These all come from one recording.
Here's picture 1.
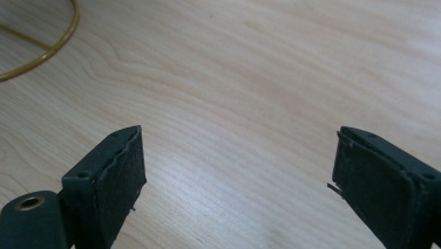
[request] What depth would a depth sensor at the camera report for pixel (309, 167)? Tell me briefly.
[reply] Pixel (309, 167) sits about 0.185 meters away.
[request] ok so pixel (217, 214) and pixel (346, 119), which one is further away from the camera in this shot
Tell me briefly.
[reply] I think pixel (346, 119).
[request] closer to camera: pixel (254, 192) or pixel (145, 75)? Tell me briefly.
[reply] Pixel (254, 192) is nearer the lens.
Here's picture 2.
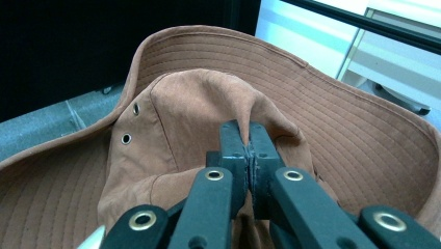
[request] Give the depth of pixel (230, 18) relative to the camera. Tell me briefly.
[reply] The depth is 1.487 meters.
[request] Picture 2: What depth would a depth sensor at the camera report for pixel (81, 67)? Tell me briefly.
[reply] The camera is 1.323 meters from pixel (81, 67).
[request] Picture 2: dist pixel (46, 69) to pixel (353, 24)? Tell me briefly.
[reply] About 1.583 meters apart.
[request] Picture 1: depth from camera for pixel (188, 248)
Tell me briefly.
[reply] I'd estimate 0.157 meters.
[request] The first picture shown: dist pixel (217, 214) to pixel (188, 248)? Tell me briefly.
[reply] ~0.027 meters
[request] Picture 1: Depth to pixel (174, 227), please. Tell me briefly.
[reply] 0.163 meters, roughly.
